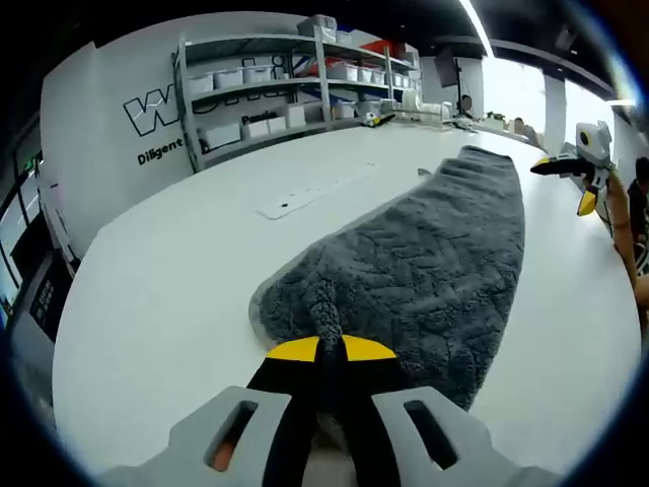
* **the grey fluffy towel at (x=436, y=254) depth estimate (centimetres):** 16.5
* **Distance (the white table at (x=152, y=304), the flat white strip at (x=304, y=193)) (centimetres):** 26.4
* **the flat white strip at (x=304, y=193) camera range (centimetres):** 32.9
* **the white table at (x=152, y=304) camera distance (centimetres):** 16.0
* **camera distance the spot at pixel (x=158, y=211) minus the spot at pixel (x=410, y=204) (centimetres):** 16.5
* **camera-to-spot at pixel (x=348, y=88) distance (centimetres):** 290.5
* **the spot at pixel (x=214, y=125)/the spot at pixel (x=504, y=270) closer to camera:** spot at pixel (x=504, y=270)
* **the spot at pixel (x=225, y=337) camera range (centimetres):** 13.4
